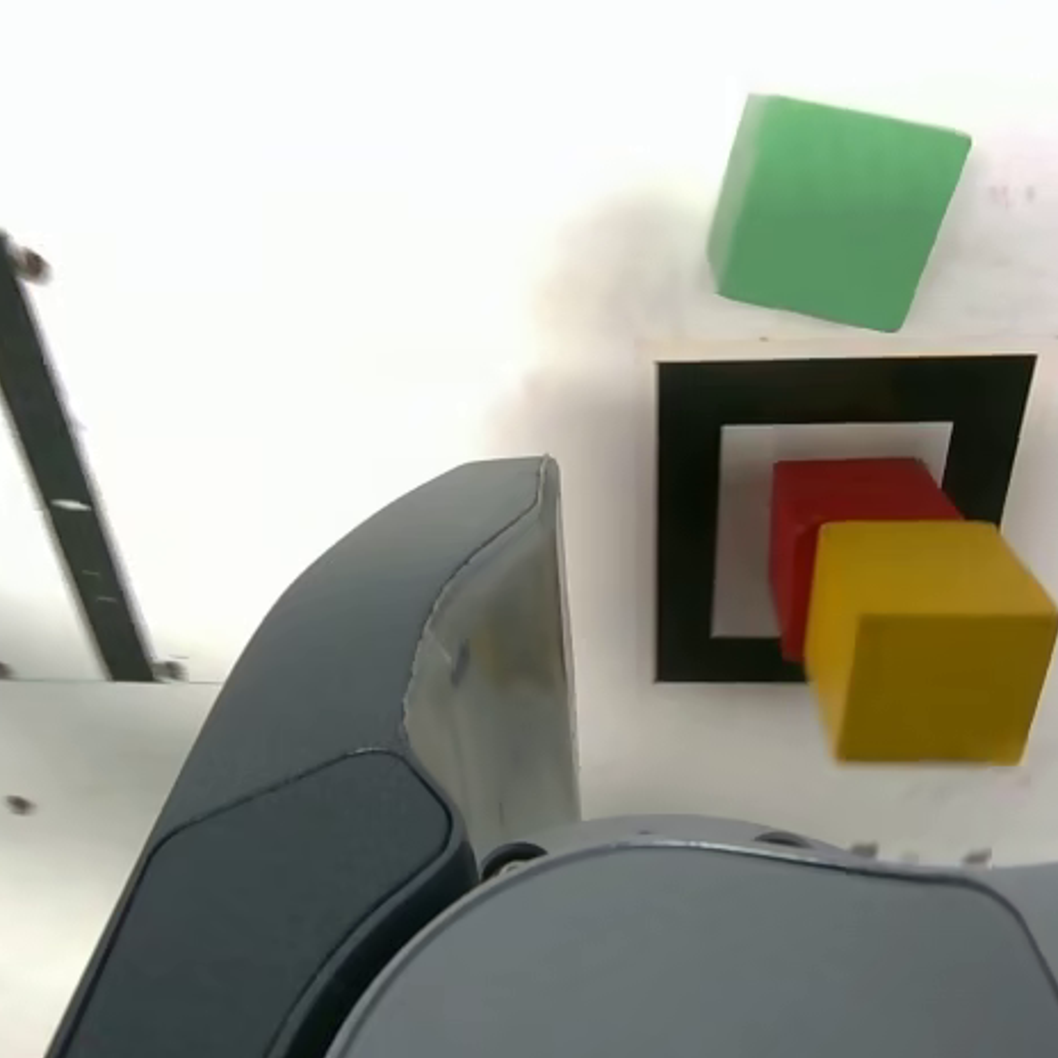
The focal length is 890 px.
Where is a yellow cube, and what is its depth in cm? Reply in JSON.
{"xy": [931, 625], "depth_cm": 17.7}
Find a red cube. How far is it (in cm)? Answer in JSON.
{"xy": [815, 491], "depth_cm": 22.9}
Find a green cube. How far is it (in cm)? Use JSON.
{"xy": [835, 194], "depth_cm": 17.7}
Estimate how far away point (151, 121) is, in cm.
21.8
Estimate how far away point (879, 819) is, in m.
0.309
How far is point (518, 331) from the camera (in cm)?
23.6
